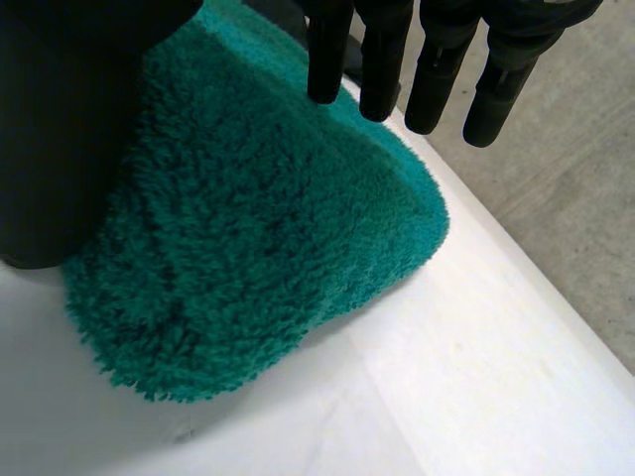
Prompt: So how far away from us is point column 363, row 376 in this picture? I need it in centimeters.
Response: 14.4

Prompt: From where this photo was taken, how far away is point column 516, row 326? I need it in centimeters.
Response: 29.9

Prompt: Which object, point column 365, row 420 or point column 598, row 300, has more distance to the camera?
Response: point column 598, row 300

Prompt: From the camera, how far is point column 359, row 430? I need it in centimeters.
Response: 12.5

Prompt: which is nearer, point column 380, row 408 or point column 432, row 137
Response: point column 380, row 408

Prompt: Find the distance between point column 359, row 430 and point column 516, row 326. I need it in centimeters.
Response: 22.5

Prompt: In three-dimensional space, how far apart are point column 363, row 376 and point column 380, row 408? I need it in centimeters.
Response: 1.2

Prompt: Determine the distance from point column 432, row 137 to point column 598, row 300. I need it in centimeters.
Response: 37.1

